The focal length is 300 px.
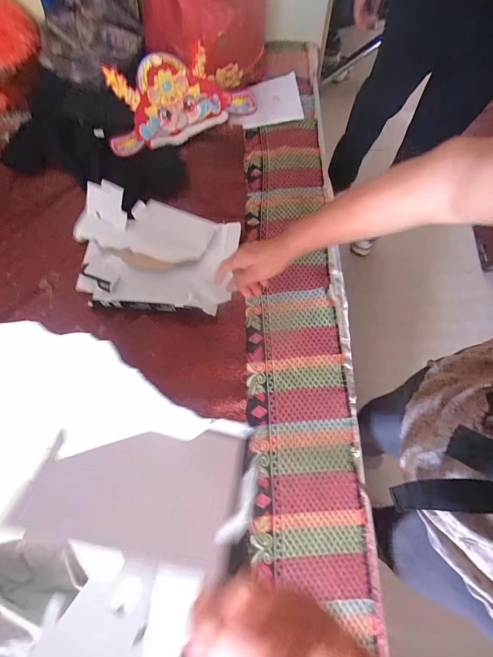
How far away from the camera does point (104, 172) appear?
39.97 inches

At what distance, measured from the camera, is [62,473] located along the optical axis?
8.39 inches

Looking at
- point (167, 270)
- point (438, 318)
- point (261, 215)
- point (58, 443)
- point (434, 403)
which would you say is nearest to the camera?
point (58, 443)

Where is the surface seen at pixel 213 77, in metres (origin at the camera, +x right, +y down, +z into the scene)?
(-0.092, -0.692, 0.841)

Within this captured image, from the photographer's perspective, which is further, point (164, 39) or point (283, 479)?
point (164, 39)

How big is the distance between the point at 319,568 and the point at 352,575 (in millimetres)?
61

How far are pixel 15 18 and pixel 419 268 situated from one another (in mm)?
1566

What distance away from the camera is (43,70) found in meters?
0.870

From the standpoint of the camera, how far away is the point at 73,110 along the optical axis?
933 mm

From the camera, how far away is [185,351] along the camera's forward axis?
70.8 centimetres

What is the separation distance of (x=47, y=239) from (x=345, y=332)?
2.637ft

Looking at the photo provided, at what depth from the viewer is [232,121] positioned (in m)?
0.893

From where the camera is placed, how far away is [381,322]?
4.221 feet

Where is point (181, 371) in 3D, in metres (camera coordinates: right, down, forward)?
(-0.147, 0.098, 0.694)

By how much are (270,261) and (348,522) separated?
0.511 m

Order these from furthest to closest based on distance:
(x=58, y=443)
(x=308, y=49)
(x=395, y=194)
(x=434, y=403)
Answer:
1. (x=308, y=49)
2. (x=434, y=403)
3. (x=395, y=194)
4. (x=58, y=443)

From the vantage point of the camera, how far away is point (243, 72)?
895mm

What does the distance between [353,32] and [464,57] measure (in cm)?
74.4

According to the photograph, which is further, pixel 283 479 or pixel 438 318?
pixel 438 318

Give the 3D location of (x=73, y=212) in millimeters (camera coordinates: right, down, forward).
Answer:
(-463, -311, 818)

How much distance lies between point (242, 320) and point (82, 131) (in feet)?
2.745

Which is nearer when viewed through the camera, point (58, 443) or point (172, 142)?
point (58, 443)

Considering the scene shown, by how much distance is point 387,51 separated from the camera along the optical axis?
984 mm
